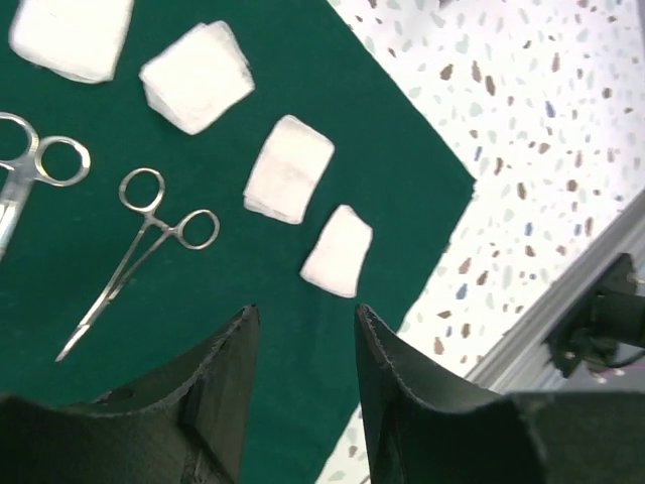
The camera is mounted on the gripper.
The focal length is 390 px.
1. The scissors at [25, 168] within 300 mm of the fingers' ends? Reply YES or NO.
YES
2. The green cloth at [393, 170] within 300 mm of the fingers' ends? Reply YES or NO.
YES
